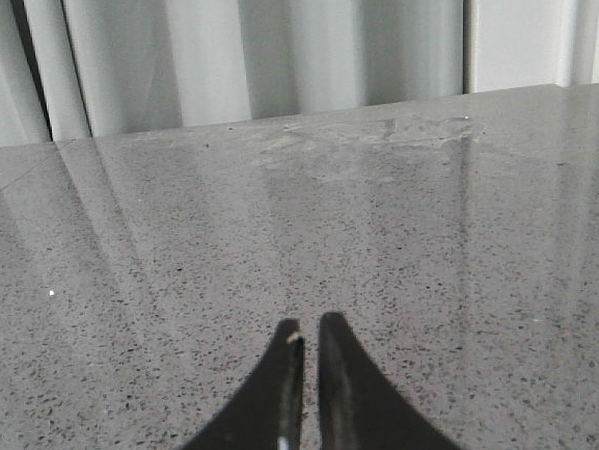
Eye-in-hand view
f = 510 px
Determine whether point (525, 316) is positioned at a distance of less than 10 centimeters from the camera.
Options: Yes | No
No
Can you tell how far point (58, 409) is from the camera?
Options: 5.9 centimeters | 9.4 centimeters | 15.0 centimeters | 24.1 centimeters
24.1 centimeters
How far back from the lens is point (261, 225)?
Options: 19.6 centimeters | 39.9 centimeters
39.9 centimeters
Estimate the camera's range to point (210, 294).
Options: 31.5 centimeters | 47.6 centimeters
31.5 centimeters
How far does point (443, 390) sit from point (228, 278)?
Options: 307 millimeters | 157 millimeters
157 millimeters
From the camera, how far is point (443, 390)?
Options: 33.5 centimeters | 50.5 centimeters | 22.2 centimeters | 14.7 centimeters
22.2 centimeters
